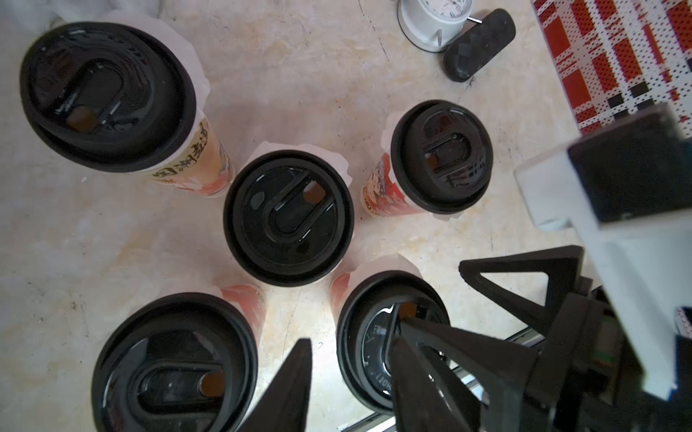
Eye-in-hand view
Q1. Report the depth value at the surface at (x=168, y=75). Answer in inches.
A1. Approximately 6.0 inches.

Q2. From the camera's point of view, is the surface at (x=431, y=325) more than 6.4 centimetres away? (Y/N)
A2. Y.

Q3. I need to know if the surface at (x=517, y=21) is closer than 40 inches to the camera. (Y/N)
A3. Y.

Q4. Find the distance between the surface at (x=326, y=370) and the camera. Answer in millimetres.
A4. It's 324 millimetres away.

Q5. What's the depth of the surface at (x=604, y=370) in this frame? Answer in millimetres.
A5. Maybe 96 millimetres.

